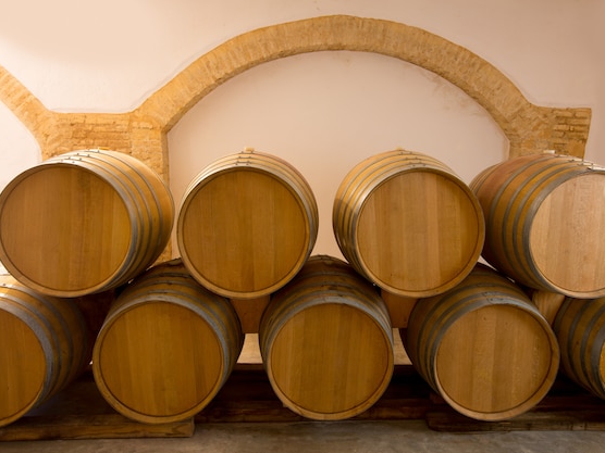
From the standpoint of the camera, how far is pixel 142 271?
253 centimetres

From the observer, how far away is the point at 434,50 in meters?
4.57

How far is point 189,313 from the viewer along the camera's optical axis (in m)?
2.22

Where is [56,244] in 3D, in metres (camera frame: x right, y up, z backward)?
(-1.13, -0.08, -2.19)

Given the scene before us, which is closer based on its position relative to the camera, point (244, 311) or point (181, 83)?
point (244, 311)

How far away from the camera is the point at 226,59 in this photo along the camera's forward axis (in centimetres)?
454

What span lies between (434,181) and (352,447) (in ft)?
4.36

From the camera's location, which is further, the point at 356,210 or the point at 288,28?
the point at 288,28

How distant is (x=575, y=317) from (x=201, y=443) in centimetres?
199

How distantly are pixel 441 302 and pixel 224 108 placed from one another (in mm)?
3212

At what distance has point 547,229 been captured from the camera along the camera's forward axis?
7.04 feet

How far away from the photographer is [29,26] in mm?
4554

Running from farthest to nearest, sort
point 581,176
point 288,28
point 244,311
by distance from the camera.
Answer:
point 288,28 > point 244,311 > point 581,176

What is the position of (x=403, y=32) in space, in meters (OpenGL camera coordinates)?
(0.97, 1.88, -4.53)

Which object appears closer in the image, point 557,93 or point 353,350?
point 353,350

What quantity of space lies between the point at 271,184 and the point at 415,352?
1.16 m

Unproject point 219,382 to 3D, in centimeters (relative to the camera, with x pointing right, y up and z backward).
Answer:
(-40, -75, -227)

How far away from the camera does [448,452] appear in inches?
88.0

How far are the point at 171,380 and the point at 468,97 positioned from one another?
400 centimetres

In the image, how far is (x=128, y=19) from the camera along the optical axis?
455 cm

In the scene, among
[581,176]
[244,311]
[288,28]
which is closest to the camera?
[581,176]

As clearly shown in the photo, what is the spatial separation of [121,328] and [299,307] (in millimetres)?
843

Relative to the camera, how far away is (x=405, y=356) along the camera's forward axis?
3.64m
